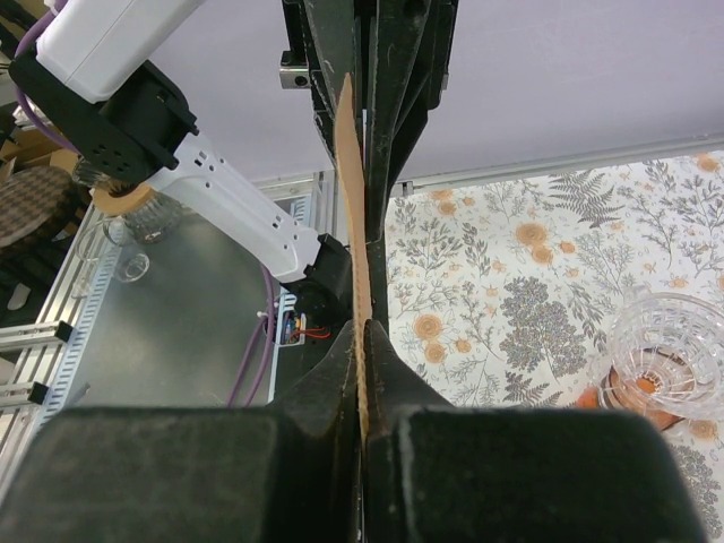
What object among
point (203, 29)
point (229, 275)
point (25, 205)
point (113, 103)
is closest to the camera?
point (113, 103)

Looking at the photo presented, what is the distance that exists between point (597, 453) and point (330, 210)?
770mm

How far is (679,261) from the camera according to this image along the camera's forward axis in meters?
0.606

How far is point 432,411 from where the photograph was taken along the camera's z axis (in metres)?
0.034

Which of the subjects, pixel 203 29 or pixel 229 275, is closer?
pixel 203 29

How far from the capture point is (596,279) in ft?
2.019

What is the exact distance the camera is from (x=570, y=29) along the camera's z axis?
62.2 centimetres

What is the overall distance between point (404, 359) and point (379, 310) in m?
0.087

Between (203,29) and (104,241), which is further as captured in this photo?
(104,241)

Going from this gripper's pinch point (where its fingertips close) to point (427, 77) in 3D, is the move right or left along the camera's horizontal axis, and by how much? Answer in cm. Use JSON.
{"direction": "right", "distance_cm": 2.8}

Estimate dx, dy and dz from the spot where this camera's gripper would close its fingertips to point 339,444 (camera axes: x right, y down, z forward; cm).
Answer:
(-0.1, -0.3, -10.7)

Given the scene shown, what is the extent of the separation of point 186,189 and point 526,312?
1.494 feet

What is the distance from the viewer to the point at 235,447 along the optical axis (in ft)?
0.103

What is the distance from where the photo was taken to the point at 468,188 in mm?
756

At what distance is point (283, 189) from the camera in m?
0.842

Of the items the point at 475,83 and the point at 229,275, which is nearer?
the point at 475,83

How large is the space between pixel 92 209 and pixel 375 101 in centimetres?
96.6

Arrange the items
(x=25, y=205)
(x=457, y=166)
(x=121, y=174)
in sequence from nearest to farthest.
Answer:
(x=121, y=174)
(x=457, y=166)
(x=25, y=205)

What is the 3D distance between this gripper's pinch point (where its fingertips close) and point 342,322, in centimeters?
48.7

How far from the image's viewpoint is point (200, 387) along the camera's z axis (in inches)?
25.27

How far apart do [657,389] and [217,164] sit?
468mm

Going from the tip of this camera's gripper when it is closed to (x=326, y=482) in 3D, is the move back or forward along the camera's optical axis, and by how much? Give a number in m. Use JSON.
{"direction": "back", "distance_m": 0.098}

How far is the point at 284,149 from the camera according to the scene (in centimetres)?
80.6

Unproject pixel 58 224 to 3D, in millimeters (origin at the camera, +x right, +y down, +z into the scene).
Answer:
(-856, -144, 1217)

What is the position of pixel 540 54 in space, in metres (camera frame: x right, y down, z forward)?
(0.259, -0.330, 0.654)

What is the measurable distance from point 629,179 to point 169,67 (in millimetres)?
740

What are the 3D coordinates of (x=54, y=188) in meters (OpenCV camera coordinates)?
(-0.892, -0.252, 1.254)
